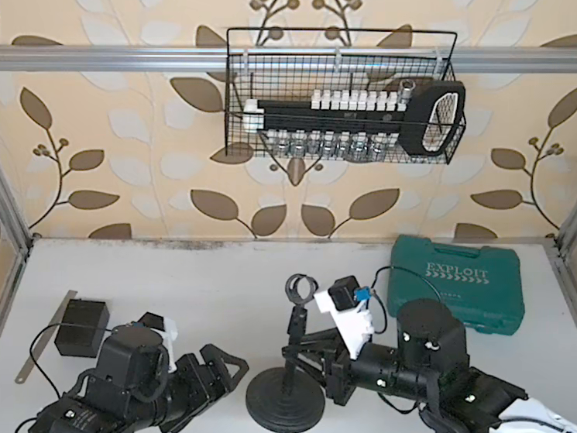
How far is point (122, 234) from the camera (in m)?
1.252
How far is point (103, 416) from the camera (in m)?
0.569
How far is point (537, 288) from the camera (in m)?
1.158
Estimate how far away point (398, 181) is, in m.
1.138
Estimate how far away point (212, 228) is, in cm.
124.0
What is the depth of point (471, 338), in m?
1.068
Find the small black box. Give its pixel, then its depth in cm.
(81, 317), 106.1 cm
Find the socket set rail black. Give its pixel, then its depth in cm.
(329, 123), 86.0 cm
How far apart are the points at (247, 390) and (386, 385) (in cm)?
21.8
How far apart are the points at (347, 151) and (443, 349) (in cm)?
43.0
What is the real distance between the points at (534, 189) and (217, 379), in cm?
83.8
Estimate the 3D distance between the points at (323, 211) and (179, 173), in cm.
31.2
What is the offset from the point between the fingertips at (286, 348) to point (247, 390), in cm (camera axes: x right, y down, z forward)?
-5.2, 6.5, 5.4
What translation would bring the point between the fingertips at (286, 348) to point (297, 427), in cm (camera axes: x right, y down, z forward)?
1.5, 10.6, 0.7
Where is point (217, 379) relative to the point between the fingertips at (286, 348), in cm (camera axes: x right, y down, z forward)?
-8.6, 3.3, -6.0
